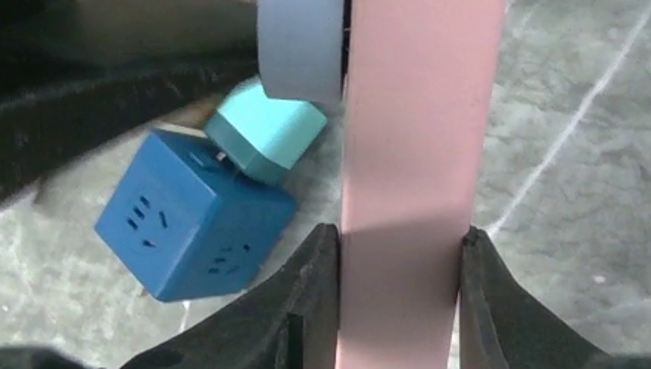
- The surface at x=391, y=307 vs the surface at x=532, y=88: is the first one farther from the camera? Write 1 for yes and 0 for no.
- 0
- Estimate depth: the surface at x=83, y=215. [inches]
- Approximately 16.9 inches.
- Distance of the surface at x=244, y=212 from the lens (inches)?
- Approximately 12.3 inches.
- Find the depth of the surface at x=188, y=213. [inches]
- Approximately 11.9 inches.
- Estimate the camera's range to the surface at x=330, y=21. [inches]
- Approximately 4.5 inches.
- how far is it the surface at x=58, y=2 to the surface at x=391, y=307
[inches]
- Approximately 4.1 inches.
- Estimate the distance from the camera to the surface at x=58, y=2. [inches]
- Approximately 6.2 inches.
